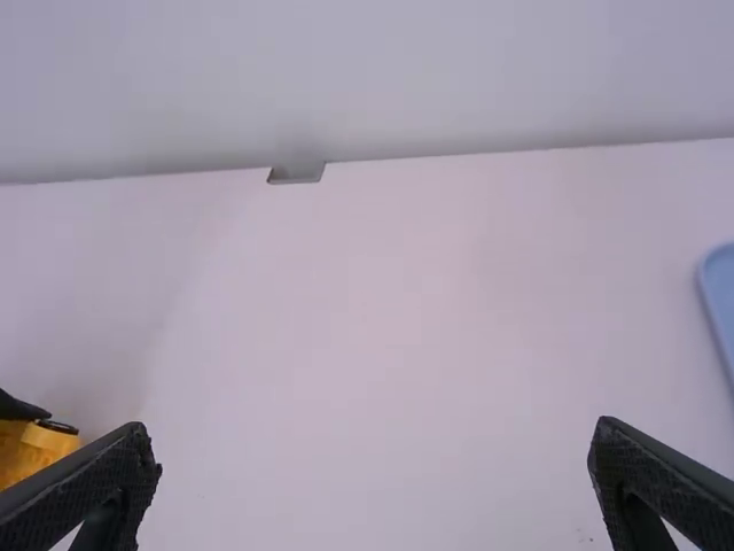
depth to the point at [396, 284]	38 centimetres
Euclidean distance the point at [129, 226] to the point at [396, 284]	32 centimetres
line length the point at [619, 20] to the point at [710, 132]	16 centimetres
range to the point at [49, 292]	46 centimetres
